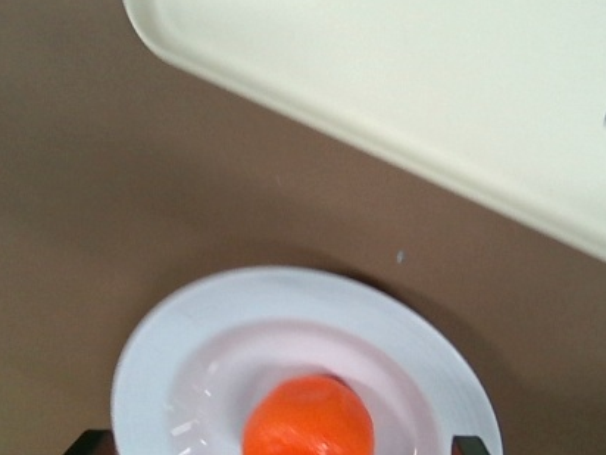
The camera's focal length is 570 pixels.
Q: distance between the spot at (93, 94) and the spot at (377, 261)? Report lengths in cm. 17.4 centimeters
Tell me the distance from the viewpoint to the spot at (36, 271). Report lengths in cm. 35.1 centimeters
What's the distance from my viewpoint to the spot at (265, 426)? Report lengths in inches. 11.2 inches
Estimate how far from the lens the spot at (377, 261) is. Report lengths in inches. 11.6 inches
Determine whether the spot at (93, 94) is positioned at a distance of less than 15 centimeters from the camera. no
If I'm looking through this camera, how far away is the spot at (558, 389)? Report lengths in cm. 28.9 centimeters
